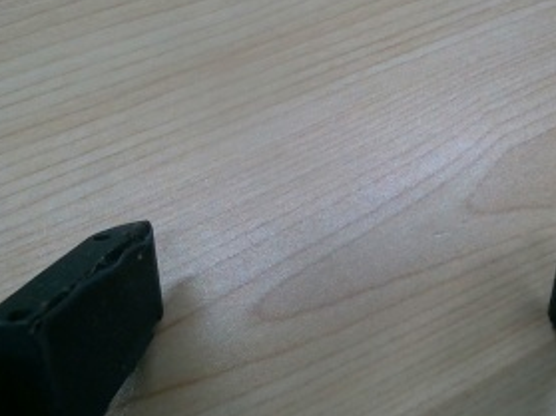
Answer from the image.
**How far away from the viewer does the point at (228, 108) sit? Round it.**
Looks like 13 cm.

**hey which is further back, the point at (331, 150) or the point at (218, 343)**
the point at (331, 150)

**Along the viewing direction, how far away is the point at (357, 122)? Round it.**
The camera is 13 cm from the point at (357, 122).

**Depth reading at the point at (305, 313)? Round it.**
Roughly 10 cm from the viewpoint.

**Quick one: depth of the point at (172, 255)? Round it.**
It's about 11 cm away.

